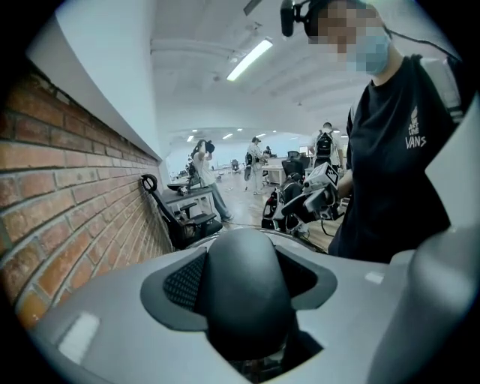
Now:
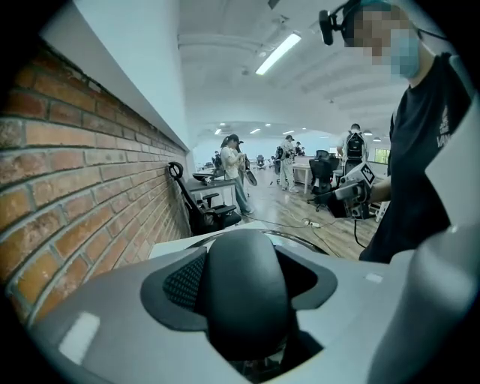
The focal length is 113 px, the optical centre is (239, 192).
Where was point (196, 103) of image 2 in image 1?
[167, 110]
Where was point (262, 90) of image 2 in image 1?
[233, 96]
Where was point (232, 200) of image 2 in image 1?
[211, 208]
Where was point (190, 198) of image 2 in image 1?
[167, 211]
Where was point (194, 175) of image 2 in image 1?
[169, 186]
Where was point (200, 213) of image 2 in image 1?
[180, 225]
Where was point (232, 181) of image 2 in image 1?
[209, 189]
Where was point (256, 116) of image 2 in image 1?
[227, 122]
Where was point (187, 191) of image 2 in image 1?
[163, 204]
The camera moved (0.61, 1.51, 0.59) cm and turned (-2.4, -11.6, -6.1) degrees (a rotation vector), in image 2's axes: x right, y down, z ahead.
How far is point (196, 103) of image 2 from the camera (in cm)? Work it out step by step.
Match in image 1: (167, 110)
Lens distortion: too large to triangulate
Depth by eye ~ 226.0 cm
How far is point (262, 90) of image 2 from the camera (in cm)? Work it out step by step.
Match in image 1: (233, 96)
Lens distortion: too large to triangulate
Depth by eye ~ 232.8 cm
